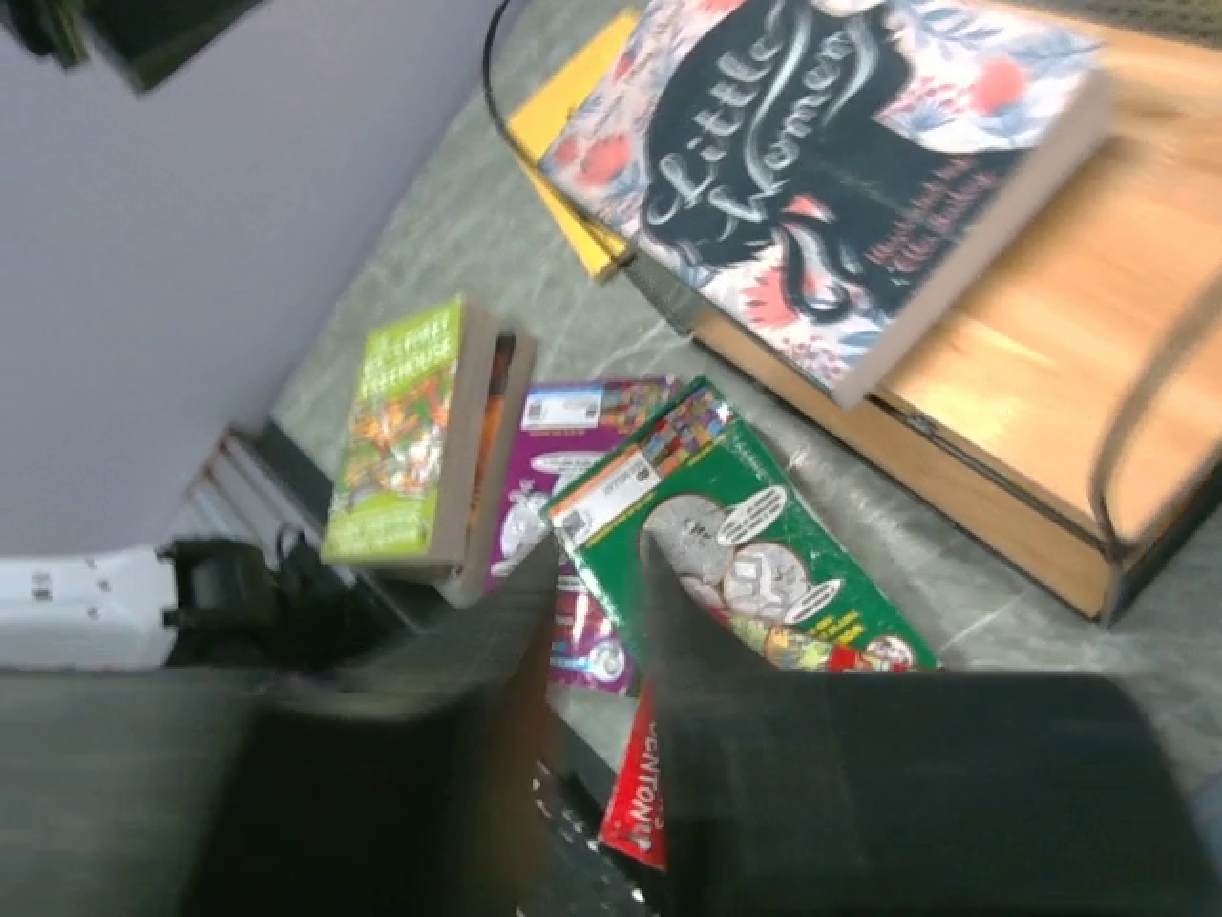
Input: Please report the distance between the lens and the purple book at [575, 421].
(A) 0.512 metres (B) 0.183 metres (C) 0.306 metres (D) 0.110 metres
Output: (A) 0.512 metres
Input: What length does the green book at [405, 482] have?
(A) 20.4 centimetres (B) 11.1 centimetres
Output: (A) 20.4 centimetres
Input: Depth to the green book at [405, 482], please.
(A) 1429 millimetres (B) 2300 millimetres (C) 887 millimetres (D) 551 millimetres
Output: (D) 551 millimetres
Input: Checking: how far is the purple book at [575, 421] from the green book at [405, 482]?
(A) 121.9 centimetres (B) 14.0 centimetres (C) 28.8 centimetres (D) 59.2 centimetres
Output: (B) 14.0 centimetres
